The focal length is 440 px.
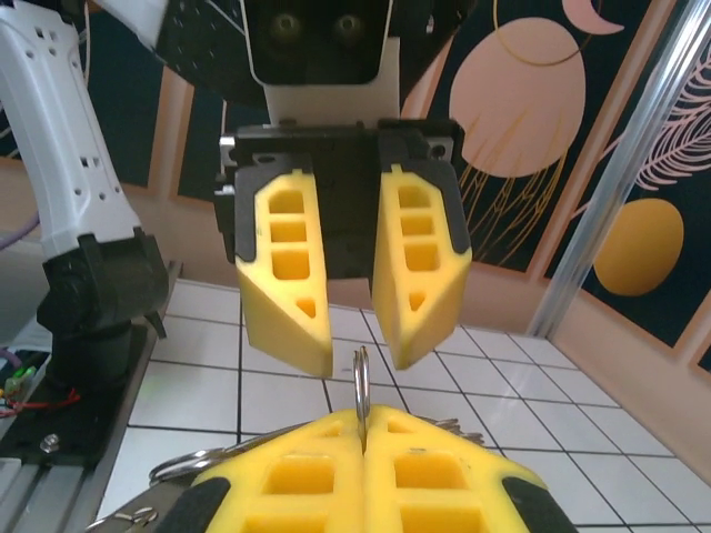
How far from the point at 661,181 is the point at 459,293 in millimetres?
805

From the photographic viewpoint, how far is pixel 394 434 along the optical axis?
77 millimetres

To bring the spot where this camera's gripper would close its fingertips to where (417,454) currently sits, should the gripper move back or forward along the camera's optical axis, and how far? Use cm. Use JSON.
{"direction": "back", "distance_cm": 2.3}

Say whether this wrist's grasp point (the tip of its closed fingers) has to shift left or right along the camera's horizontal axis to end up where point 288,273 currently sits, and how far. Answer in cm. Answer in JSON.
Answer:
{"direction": "left", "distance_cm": 2.2}

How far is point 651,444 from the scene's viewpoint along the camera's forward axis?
61.8 centimetres

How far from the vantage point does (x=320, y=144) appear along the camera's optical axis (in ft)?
0.526

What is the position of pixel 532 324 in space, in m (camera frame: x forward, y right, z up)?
(0.925, 0.376, -0.114)

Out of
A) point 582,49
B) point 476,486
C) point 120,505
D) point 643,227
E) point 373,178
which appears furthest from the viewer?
point 643,227

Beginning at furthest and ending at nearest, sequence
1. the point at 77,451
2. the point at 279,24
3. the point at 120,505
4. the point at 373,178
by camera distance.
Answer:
1. the point at 77,451
2. the point at 120,505
3. the point at 373,178
4. the point at 279,24

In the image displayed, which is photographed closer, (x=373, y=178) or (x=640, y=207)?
(x=373, y=178)

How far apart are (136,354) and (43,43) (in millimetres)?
300

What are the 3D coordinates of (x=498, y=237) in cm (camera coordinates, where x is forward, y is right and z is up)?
(82.6, 27.0, 6.4)

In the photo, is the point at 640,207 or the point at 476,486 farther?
the point at 640,207

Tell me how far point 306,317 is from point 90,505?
1.011 feet

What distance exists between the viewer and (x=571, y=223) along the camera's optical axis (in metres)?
0.849

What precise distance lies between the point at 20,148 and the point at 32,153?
1.2 centimetres

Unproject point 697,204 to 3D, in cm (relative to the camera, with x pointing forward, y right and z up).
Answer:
(68.7, 54.1, 10.5)

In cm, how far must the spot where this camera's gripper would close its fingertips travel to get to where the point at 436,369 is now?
56.9

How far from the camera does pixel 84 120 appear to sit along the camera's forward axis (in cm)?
35.7

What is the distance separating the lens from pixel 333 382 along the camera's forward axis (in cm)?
53.7

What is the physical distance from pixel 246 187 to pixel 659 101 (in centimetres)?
87.5

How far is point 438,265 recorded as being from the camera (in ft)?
0.434

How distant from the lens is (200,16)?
0.234m

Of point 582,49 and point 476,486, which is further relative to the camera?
point 582,49

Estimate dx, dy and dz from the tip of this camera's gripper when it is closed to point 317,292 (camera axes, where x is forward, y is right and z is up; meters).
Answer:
(0.029, -0.013, 0.028)

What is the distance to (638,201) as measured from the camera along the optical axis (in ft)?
2.578

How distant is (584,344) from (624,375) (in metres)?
0.101
